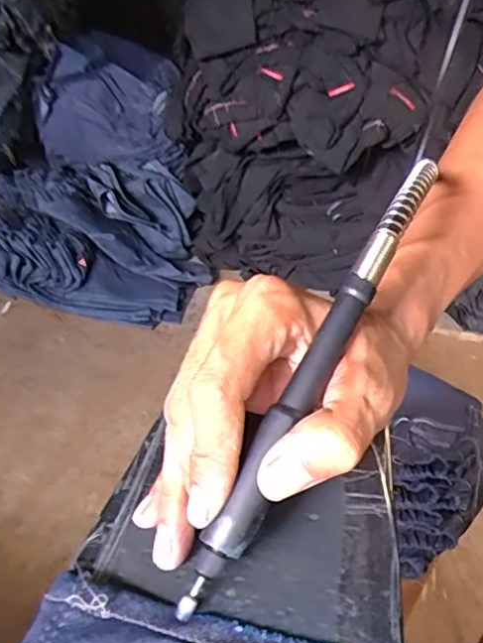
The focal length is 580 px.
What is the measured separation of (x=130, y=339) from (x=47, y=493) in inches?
24.38

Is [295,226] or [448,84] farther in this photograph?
[295,226]

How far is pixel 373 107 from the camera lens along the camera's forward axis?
1552mm

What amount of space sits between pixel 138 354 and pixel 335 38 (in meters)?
1.02

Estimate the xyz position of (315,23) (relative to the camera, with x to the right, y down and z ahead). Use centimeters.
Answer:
(19.7, -75.6, 158.1)

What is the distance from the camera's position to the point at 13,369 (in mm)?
1745

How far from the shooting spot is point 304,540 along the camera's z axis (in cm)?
23.3

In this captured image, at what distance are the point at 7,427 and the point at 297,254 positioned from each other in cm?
110.0

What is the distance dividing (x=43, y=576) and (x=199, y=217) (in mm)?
1384

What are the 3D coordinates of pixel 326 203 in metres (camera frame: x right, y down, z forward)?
(0.289, -0.387, 1.981)

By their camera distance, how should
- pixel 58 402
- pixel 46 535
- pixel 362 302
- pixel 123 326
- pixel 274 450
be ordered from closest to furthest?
pixel 274 450 < pixel 362 302 < pixel 46 535 < pixel 58 402 < pixel 123 326

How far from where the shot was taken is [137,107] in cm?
220.6

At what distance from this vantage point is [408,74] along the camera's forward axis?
1.56 meters

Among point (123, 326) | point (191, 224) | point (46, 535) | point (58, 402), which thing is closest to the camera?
point (46, 535)

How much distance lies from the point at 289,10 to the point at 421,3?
35.2 cm

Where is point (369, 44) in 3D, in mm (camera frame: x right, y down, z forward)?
(337, -711, 1575)

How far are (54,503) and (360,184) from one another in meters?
1.35

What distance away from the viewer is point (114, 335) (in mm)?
1898

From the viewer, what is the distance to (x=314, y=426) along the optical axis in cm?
20.1

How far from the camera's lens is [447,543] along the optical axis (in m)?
0.61

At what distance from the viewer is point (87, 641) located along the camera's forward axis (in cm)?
20.0

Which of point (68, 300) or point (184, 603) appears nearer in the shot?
point (184, 603)
